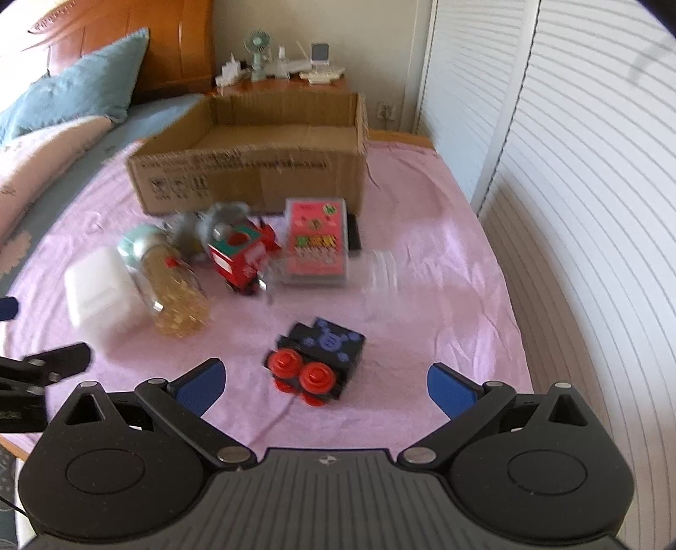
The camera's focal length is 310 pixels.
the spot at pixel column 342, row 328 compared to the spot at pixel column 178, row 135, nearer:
The spot at pixel column 342, row 328
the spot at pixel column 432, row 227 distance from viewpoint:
31.2 centimetres
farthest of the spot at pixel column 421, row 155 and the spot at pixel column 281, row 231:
The spot at pixel column 421, row 155
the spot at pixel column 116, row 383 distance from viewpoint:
19.1 centimetres
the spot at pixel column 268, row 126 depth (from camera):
45.1 centimetres
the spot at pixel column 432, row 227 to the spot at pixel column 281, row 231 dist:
15.4 centimetres
